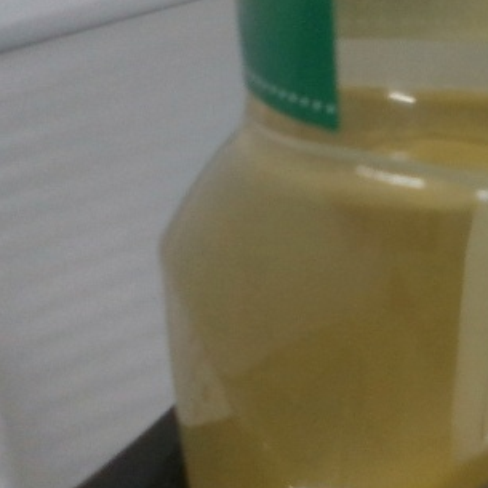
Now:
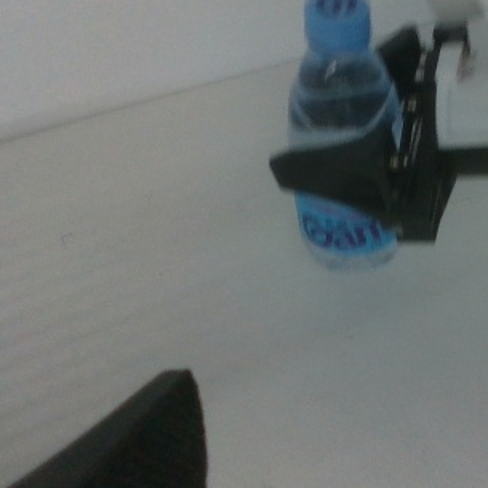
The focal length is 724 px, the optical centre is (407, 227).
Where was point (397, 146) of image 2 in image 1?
moved
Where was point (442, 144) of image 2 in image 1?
moved
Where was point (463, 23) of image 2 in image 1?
moved
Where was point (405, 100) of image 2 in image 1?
moved
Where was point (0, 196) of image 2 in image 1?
[126, 105]
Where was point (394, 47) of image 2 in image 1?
moved
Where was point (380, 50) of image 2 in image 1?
moved
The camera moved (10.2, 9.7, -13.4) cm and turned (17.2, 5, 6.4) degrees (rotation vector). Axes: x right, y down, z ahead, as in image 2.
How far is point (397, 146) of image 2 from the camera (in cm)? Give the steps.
In image 1: it moved, so can't triangulate
Estimated depth ≈ 35.6 cm
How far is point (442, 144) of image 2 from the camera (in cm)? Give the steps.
In image 1: it moved, so can't triangulate
Estimated depth ≈ 34.6 cm
